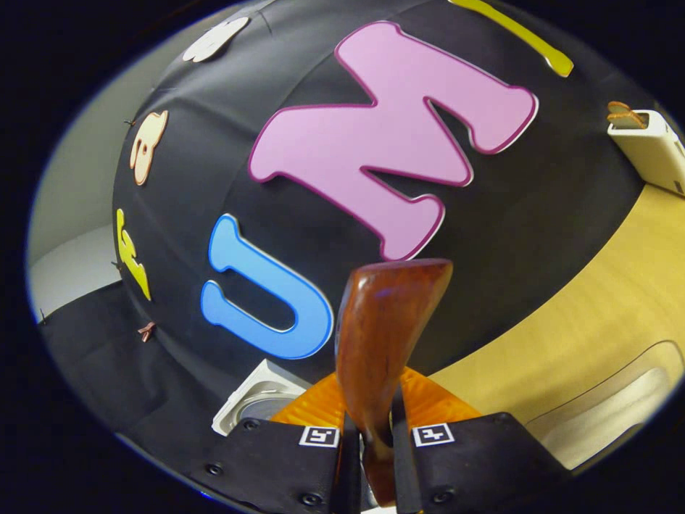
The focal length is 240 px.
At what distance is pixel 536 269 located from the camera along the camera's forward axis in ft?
1.022

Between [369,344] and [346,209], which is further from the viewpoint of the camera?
[346,209]

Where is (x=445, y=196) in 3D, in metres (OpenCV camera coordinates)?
(0.137, -0.095, 0.282)

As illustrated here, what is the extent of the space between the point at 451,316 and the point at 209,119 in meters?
0.610

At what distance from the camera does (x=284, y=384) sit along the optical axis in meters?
0.268

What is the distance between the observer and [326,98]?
24.9cm

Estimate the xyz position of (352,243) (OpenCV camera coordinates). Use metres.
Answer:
(0.015, -0.023, 0.338)

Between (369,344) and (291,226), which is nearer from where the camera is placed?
(369,344)

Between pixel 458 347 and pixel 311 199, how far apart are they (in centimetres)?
44.9

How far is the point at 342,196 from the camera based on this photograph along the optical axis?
30.8 cm

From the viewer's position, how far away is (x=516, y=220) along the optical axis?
279mm

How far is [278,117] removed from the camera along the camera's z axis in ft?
0.899

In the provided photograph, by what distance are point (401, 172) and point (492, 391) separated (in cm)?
50.8

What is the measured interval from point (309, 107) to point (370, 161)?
0.128 m

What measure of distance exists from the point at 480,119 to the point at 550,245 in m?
0.270

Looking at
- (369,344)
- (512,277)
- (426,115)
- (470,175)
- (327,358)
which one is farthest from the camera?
(327,358)

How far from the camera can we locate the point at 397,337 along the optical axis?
0.063 meters

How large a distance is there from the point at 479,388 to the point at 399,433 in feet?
1.615

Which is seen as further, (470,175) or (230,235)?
(230,235)

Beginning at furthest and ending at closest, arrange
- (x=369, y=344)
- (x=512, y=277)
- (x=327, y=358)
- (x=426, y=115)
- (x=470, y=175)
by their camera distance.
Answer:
(x=327, y=358) > (x=512, y=277) > (x=470, y=175) > (x=426, y=115) > (x=369, y=344)

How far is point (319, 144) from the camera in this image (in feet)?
0.921

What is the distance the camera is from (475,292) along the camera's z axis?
1.144ft

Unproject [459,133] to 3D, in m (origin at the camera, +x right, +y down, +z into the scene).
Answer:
(0.147, -0.187, 0.235)
